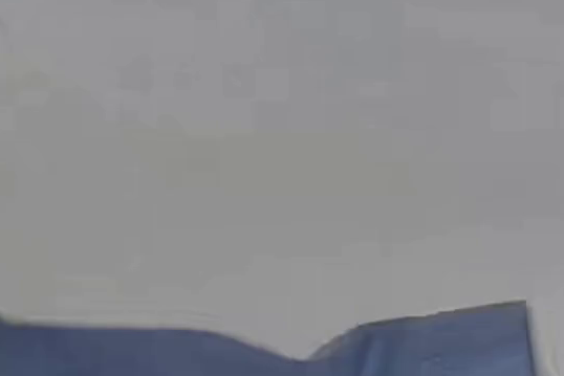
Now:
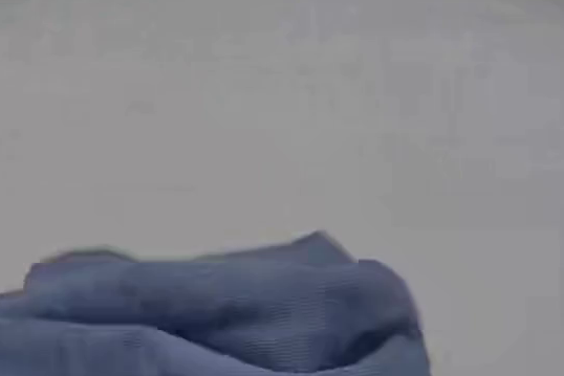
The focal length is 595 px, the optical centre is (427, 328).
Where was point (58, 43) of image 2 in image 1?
out of view
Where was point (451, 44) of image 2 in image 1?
out of view
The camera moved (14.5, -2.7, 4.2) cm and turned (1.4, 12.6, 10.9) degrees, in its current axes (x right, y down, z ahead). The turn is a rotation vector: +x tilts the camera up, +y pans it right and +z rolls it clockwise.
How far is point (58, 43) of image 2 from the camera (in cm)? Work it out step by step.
In image 1: out of view, so can't triangulate
Depth by eye ≈ 40.2 cm
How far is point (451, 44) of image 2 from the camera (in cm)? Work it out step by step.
In image 1: out of view, so can't triangulate
Depth by eye ≈ 45.0 cm
